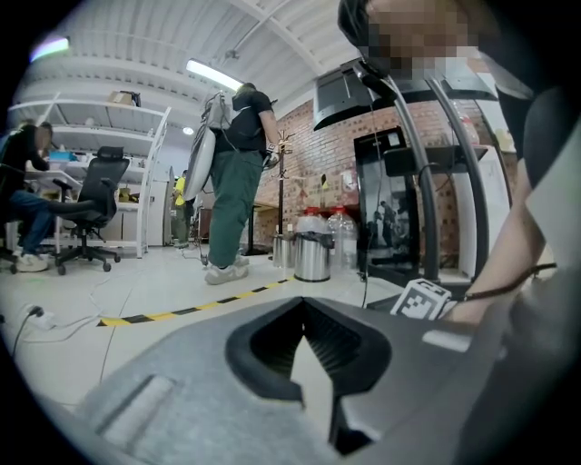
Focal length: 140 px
**Not the pixel distance, the real one: how far is the spot at pixel [418, 241] from the spot at pixel [402, 216]?**
6.9 in.

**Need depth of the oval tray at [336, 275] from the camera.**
Not in the image.

**how far away is the steel bin at [312, 257] from the camera in this shot**
29.9 in.

